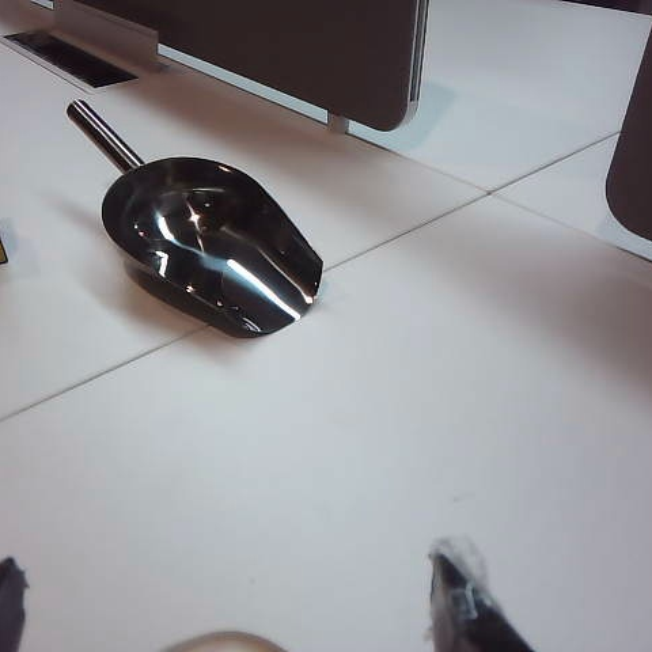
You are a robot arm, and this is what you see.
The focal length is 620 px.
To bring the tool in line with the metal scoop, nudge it left.
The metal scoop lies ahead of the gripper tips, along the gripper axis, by 34.4 centimetres.
